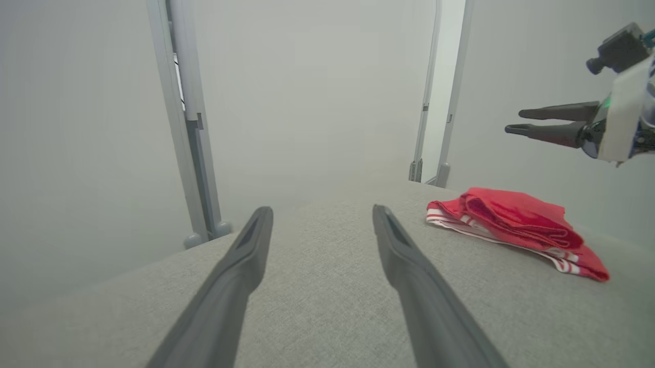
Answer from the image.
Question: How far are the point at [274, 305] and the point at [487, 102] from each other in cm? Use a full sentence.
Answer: The distance separating the point at [274, 305] and the point at [487, 102] is roughly 104.4 centimeters.

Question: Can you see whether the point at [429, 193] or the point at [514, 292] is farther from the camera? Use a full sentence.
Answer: Depth comparison of the point at [429, 193] and the point at [514, 292]: the farther is the point at [429, 193].

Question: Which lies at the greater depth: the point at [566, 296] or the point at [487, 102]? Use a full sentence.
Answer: Between the point at [566, 296] and the point at [487, 102], the object deeper in the scene is the point at [487, 102].

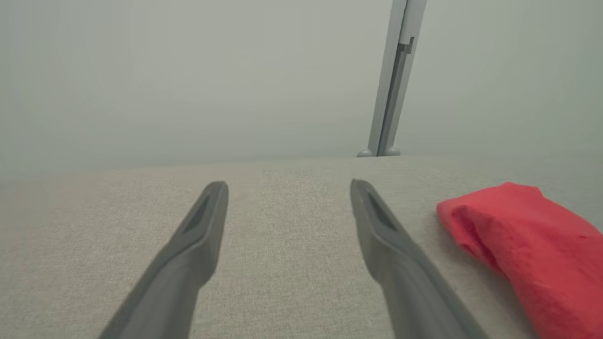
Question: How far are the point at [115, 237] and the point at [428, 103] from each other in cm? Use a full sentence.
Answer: The distance separating the point at [115, 237] and the point at [428, 103] is roughly 68.7 centimeters.

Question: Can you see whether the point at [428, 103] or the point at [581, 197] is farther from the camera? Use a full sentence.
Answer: Depth comparison of the point at [428, 103] and the point at [581, 197]: the farther is the point at [428, 103].

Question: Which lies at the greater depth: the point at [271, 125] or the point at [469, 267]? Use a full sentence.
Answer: Between the point at [271, 125] and the point at [469, 267], the object deeper in the scene is the point at [271, 125].

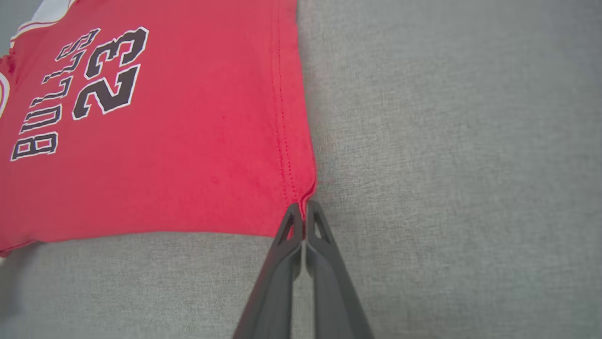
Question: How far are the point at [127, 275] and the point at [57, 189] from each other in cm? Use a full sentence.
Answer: The distance separating the point at [127, 275] and the point at [57, 189] is roughly 10.1 centimeters.

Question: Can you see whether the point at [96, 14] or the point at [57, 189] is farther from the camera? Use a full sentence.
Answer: Depth comparison of the point at [96, 14] and the point at [57, 189]: the farther is the point at [96, 14].

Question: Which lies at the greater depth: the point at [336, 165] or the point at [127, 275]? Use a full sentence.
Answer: Between the point at [336, 165] and the point at [127, 275], the object deeper in the scene is the point at [127, 275].

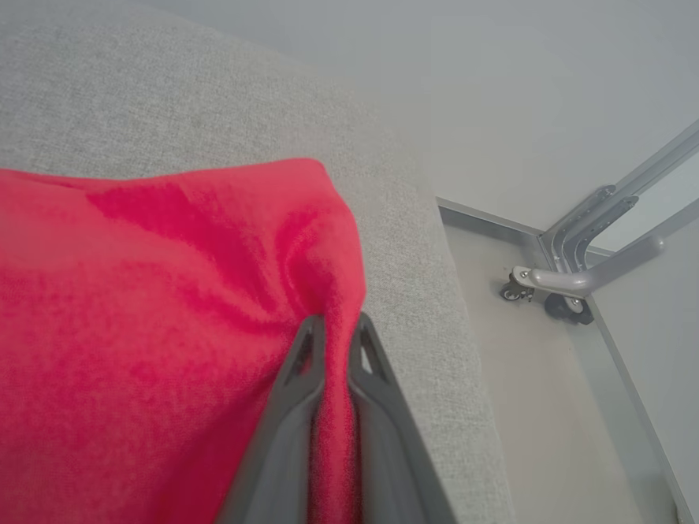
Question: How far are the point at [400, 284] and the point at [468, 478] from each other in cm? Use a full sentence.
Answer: The distance separating the point at [400, 284] and the point at [468, 478] is roughly 9.4 centimeters.

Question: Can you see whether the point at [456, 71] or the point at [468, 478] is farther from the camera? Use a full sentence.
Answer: Depth comparison of the point at [456, 71] and the point at [468, 478]: the farther is the point at [456, 71].

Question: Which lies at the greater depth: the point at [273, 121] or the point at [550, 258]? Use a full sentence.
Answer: Between the point at [273, 121] and the point at [550, 258], the object deeper in the scene is the point at [550, 258].

